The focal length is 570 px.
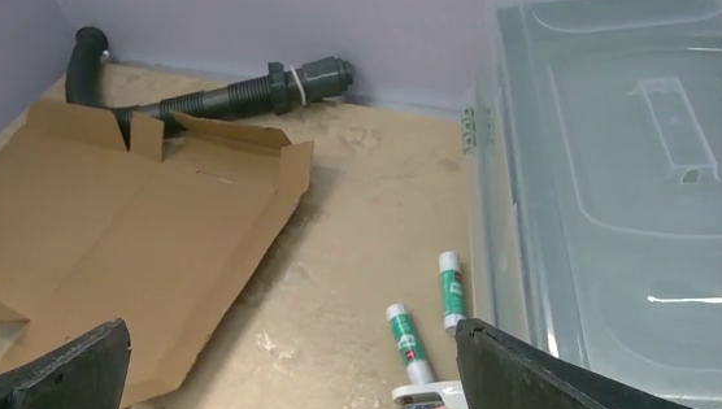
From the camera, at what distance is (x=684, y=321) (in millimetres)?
277

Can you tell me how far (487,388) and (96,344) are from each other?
0.279 ft

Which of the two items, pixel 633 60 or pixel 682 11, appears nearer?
pixel 633 60

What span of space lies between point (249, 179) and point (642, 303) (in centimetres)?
49.6

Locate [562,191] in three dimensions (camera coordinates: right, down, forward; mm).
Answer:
(115, -7, 340)

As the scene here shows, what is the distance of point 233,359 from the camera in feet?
1.751

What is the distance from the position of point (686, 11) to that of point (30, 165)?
802 mm

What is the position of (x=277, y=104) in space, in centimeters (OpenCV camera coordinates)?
(-11.2, -13.2, 73.9)

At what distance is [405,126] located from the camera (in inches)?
28.05

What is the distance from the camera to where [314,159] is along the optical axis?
2.293 feet

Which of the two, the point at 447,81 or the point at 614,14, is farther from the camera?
the point at 447,81

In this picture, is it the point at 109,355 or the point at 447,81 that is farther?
the point at 447,81

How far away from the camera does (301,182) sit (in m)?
0.641

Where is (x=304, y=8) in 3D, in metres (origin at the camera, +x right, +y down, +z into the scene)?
(-0.074, -0.252, 0.724)

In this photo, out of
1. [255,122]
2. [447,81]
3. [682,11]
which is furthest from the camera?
[255,122]

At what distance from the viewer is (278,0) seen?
73.5cm

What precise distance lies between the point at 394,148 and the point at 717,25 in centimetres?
34.7

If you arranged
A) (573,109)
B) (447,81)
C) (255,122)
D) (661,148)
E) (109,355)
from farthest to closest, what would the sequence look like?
(255,122) > (447,81) > (573,109) > (661,148) > (109,355)

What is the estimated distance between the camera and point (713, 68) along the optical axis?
0.390 meters

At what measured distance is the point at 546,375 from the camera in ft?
0.327

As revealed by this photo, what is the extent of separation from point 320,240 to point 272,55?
0.330 metres

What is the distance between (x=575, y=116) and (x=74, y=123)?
0.695 metres

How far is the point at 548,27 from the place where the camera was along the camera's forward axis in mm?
445
